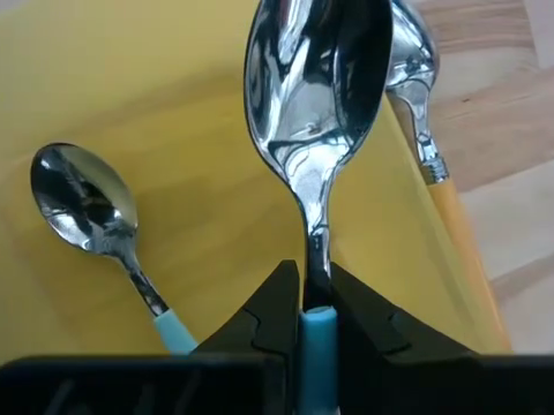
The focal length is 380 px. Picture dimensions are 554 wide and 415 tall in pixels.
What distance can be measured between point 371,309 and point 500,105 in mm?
148

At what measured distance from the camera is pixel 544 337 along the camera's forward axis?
18.3cm

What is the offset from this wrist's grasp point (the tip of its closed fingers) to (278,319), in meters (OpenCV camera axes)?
(-0.009, 0.001, -0.041)

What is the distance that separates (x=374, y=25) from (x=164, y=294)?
0.382 ft

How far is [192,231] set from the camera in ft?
0.480

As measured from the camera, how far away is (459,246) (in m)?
0.164

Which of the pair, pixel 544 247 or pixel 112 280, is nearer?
pixel 112 280

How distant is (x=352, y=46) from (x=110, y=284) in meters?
0.117

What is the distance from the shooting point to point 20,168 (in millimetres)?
133

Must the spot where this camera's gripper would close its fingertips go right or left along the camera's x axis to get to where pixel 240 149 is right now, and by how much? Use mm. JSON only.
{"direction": "left", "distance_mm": 24}

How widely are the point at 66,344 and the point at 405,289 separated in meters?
0.139

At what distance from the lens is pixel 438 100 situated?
167 mm

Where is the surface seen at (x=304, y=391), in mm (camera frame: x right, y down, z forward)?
(6, 38, 77)

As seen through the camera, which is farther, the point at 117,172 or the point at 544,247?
the point at 544,247

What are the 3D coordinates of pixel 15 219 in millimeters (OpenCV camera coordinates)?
(-94, 4, 133)

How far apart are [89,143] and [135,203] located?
2.7cm

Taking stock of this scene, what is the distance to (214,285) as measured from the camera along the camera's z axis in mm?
149

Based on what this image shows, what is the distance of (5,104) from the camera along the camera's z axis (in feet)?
0.430

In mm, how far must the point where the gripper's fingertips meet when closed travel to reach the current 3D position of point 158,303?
62

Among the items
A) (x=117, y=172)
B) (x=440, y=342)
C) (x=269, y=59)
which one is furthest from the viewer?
(x=117, y=172)

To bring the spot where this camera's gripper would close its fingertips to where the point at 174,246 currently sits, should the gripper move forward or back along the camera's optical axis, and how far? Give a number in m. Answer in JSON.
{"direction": "forward", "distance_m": 0.036}

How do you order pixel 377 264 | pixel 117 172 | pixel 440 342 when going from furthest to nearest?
pixel 377 264, pixel 117 172, pixel 440 342

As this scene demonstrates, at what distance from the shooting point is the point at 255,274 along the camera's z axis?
0.498 feet

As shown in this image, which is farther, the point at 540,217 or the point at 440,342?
the point at 540,217

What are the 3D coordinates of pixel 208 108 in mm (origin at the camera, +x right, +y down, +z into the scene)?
(-27, -38, 146)

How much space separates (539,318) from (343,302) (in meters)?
0.160

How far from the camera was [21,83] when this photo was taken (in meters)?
0.132
